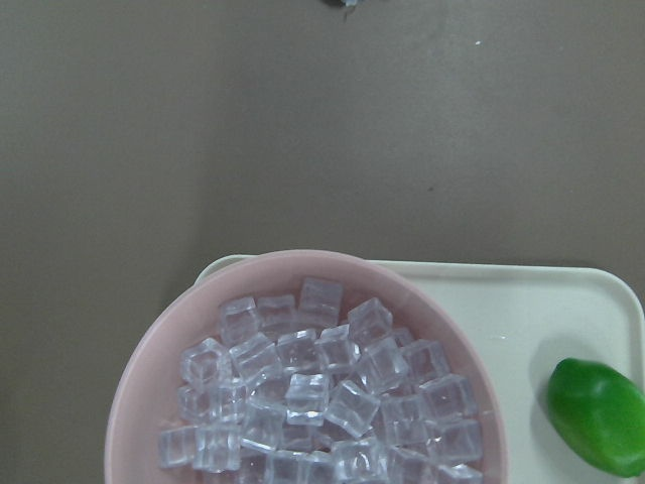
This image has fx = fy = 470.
Does the ice at (207, 360) measure wider than 4.7 centimeters across?
no
What's the distance from my viewpoint to the ice at (207, 360) (centimeters)?
28.4 centimeters
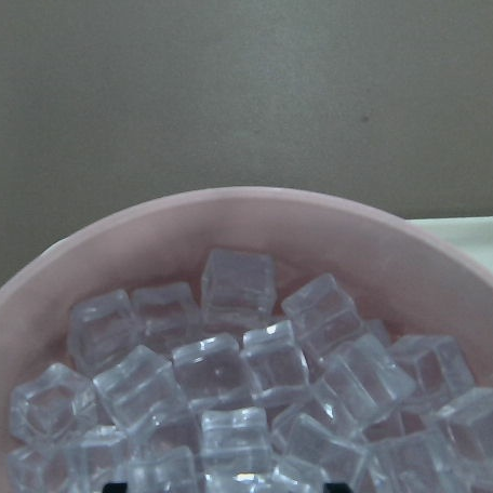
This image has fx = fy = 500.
What's the distance from my viewpoint to the ice at (105, 331) (centimeters)?
18.5 centimeters
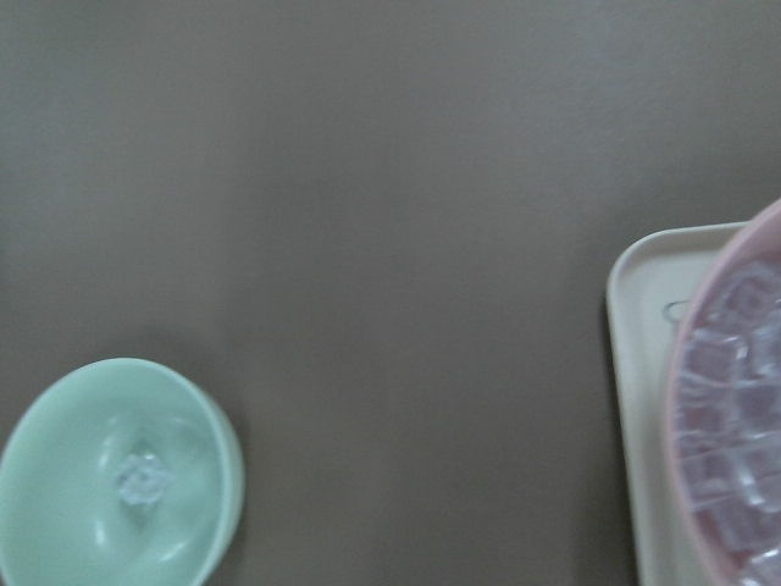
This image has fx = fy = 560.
What's the distance from my viewpoint to the ice at (142, 479) (centimeters)?
32.5 centimeters
